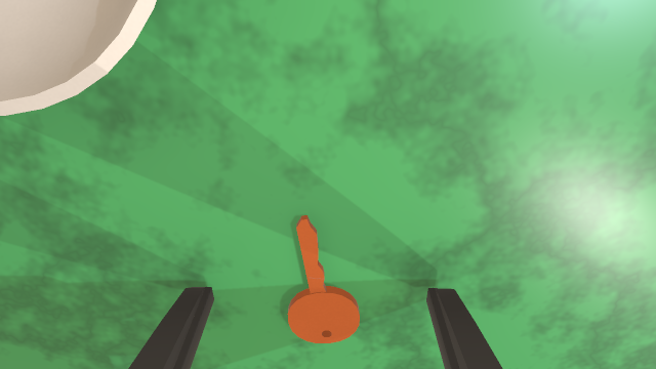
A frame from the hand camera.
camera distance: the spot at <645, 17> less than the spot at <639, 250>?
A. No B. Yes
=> B
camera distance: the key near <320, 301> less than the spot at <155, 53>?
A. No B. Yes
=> A
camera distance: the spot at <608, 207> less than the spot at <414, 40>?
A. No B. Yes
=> A
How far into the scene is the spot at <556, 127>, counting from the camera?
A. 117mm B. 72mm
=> A
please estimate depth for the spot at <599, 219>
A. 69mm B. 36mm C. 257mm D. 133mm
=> D
